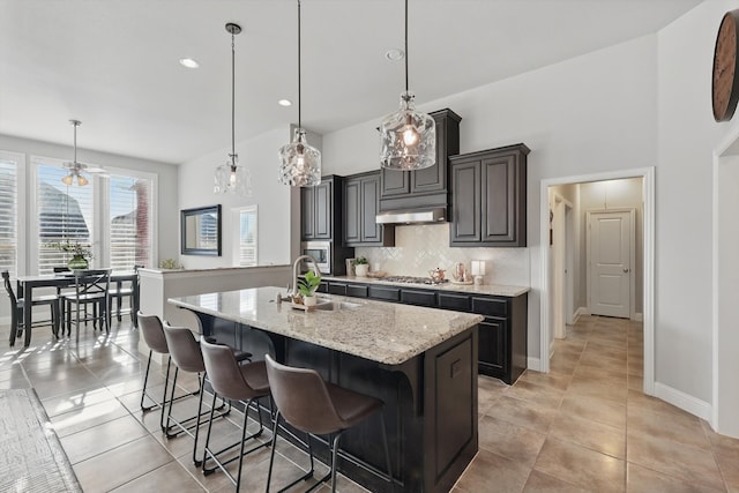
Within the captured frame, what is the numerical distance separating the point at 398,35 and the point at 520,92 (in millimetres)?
1639

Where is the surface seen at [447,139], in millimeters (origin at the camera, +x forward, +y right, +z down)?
(3961, 918, -1264)

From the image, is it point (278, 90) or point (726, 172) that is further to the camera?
point (278, 90)

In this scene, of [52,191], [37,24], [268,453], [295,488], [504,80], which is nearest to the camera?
[295,488]

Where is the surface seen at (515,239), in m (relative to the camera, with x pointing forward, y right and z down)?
(3.52, 1.53, -0.07)

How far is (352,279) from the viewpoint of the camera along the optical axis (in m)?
4.62

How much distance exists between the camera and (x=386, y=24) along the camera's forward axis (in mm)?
2908

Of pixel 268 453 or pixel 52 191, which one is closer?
pixel 268 453

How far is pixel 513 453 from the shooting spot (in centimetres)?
222

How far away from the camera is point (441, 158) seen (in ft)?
13.0

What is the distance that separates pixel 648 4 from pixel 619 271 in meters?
4.86

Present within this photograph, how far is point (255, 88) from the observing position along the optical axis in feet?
13.4

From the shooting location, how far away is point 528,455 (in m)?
2.20

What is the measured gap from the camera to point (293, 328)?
1.83 meters

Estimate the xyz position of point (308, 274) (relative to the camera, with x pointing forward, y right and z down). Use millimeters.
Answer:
(2305, -415, 190)

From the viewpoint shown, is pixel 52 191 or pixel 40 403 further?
pixel 52 191

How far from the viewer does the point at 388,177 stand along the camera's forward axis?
443cm

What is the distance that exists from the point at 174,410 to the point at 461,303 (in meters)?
2.81

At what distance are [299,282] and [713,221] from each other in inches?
125

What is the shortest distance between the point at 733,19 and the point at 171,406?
4630 mm

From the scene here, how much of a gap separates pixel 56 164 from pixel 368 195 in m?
5.96

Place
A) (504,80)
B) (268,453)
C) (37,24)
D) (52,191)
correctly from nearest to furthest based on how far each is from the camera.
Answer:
(268,453) < (37,24) < (504,80) < (52,191)

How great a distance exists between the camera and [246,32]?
3.00 metres
